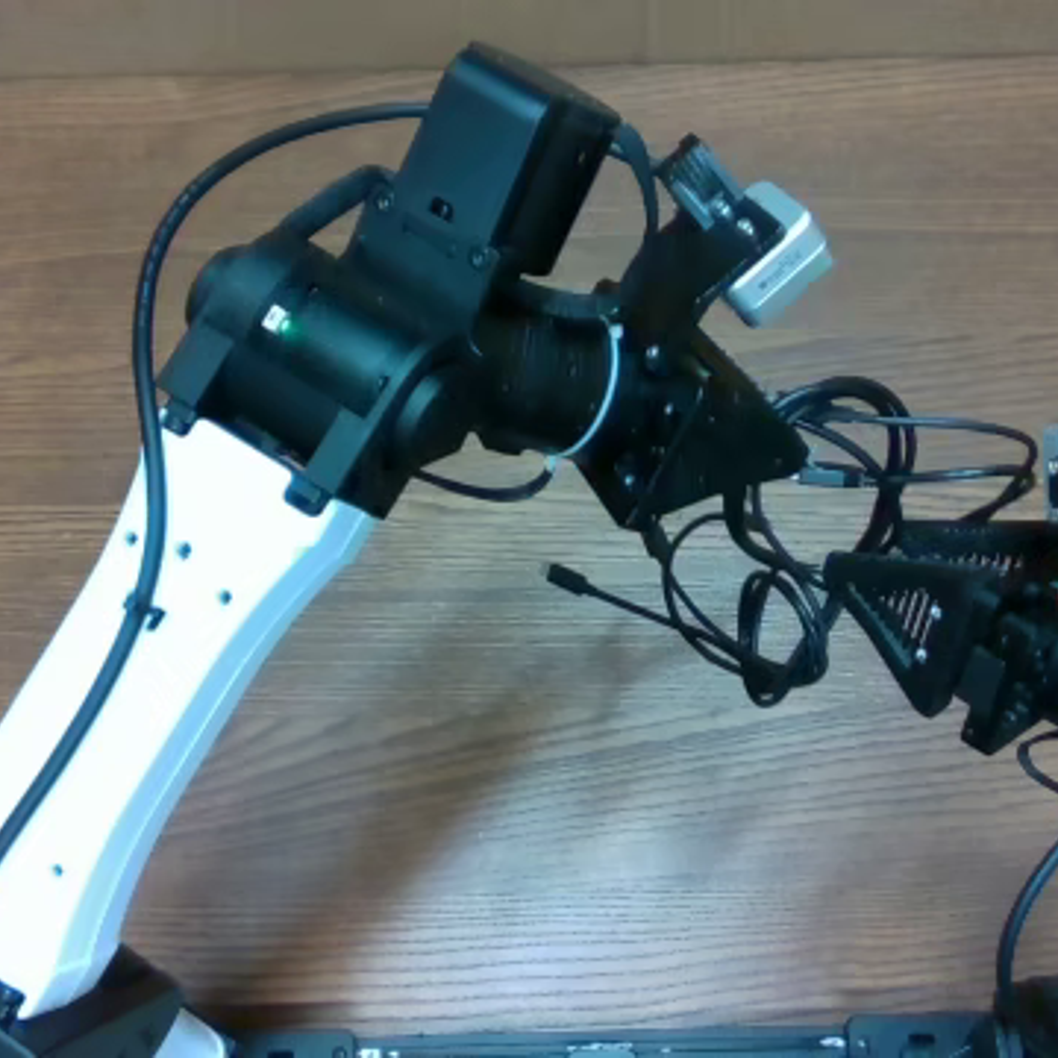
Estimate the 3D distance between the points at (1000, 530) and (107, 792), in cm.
39.2
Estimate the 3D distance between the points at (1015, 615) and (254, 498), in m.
0.315
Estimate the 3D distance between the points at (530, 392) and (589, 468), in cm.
6.2
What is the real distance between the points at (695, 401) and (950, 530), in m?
0.188
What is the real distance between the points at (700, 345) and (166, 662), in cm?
23.9
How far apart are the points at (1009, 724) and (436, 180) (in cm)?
31.3
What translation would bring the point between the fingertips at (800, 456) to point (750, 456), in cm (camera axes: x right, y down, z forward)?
-2.3, 0.0, -0.8
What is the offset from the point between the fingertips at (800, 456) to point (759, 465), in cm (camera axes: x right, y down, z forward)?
-2.0, 0.4, -1.5
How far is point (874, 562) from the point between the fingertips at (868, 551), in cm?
3.6
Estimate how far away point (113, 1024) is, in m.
0.420
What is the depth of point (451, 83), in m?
0.418
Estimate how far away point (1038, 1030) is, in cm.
68.0
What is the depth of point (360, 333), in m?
0.388
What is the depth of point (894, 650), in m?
0.570
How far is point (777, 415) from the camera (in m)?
0.545
